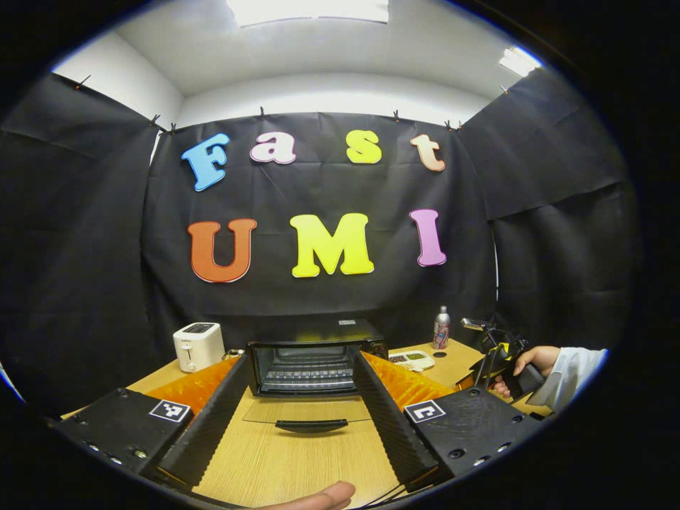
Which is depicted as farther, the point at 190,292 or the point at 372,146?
the point at 372,146

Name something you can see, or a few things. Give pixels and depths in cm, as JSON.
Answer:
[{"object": "toaster", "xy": [198, 346], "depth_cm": 48.2}, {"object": "electric oven", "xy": [314, 358], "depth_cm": 58.7}, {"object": "door handle", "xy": [311, 426], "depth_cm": 29.0}]

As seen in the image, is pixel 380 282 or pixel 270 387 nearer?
pixel 270 387

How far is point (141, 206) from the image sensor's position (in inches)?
25.37

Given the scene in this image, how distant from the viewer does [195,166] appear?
821 millimetres

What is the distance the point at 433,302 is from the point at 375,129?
3.305ft

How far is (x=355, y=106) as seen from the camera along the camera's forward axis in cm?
113.2

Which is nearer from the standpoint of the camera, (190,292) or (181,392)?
(181,392)

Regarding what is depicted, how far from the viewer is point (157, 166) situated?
2.378ft

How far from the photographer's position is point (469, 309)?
0.88 meters

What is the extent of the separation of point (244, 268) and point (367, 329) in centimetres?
52.2

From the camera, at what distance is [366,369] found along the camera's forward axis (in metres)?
0.12

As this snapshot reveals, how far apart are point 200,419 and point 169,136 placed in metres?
1.37

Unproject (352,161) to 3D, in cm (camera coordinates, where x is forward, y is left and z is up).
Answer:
(98.7, -7.2, 49.6)

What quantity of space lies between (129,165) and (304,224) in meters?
0.83

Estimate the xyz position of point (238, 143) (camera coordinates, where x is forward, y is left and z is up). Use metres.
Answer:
(0.891, 0.466, 0.623)

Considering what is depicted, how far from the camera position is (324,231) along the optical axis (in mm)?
873

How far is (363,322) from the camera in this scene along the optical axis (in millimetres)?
586
